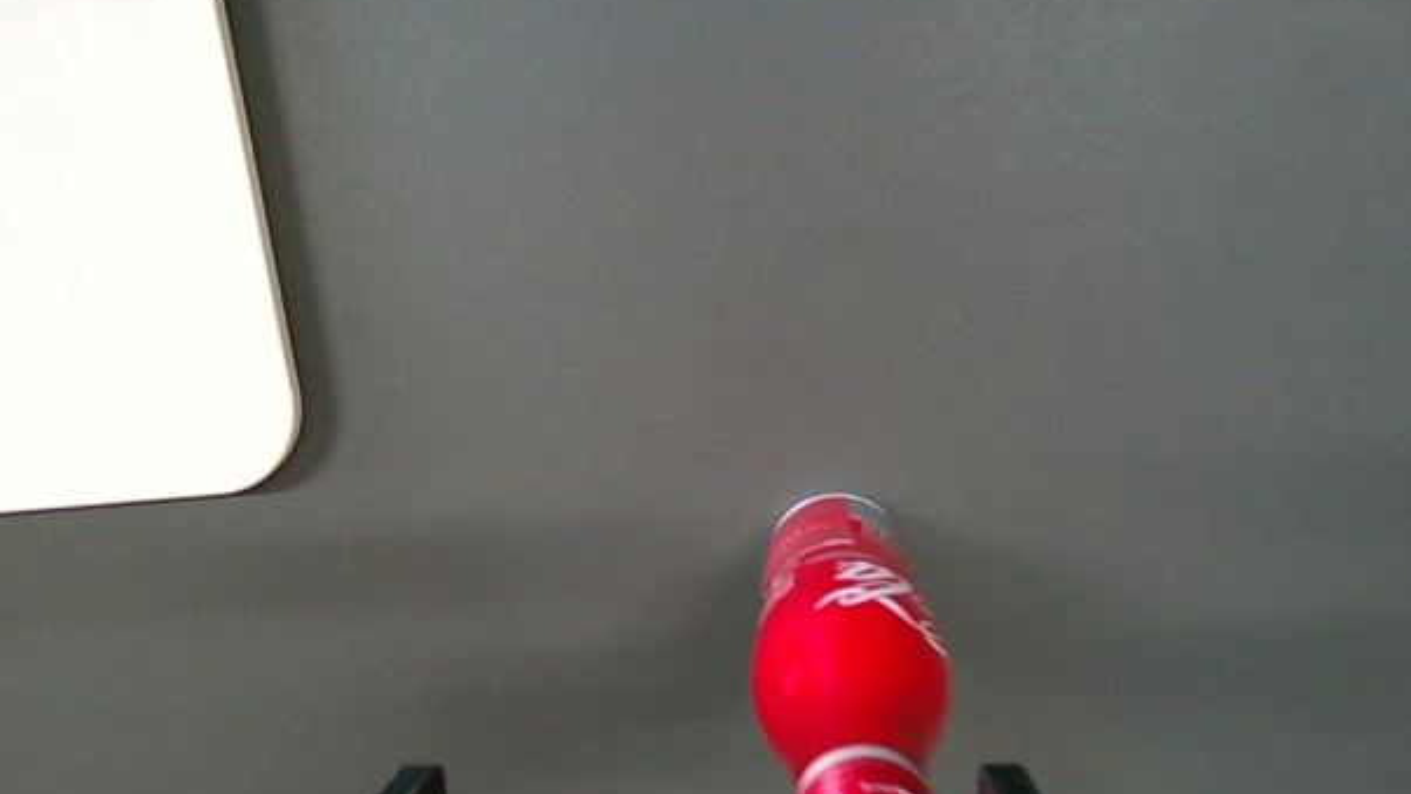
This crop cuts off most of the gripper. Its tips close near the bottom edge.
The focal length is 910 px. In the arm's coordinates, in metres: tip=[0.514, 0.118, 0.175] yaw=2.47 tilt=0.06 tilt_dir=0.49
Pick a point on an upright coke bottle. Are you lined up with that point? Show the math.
Upright coke bottle: at (850, 701)
Going straight down, the gripper lands at: (746, 530)
Offset right in the image ≈ 0.027 m
Offset up in the image ≈ 0.001 m
Image right, in the arm's axes = (cos(yaw), sin(yaw)) = (cos(2.47), sin(2.47)) = (-0.783, 0.622)
Image up, in the arm's axes = (-sin(yaw), cos(yaw)) = (-0.622, -0.783)
Move = offset right * image right + offset up * image up = 0.027 * (-0.783, 0.622) + 0.001 * (-0.622, -0.783) = (-0.022, 0.016) m
Goal = tip + move = (0.514, 0.118) + (-0.022, 0.016) = (0.492, 0.134) m
Length of the move = sqrt((-0.022)^2 + 0.016^2) = 0.027 m
Lined up (within 0.02 m)? 0.027 >= 0.02, so no
